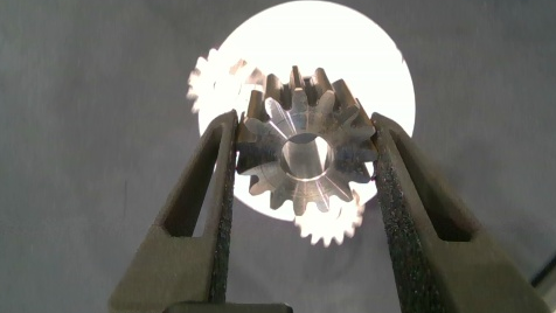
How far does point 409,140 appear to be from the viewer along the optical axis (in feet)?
0.351

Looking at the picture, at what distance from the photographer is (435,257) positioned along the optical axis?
76mm

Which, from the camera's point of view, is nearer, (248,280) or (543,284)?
(248,280)

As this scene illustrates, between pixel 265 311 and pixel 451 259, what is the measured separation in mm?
38

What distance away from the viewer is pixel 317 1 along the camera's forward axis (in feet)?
0.760

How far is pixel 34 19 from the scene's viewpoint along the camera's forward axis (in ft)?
0.726

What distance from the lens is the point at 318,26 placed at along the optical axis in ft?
0.745

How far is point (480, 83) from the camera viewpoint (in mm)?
254

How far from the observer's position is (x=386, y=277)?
280 mm

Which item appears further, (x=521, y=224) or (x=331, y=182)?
(x=521, y=224)

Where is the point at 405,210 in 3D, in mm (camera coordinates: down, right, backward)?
(13, 30, -90)

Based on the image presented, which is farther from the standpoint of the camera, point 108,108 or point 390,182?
point 108,108

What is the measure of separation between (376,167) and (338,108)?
2.2 centimetres

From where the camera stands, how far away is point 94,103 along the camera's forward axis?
9.27 inches

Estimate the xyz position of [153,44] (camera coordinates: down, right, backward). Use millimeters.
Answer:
(-69, -77, -230)

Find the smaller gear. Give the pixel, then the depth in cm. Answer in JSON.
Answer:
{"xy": [305, 151], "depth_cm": 11.5}

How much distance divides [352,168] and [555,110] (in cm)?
22.8

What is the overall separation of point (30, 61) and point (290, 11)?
0.162 meters
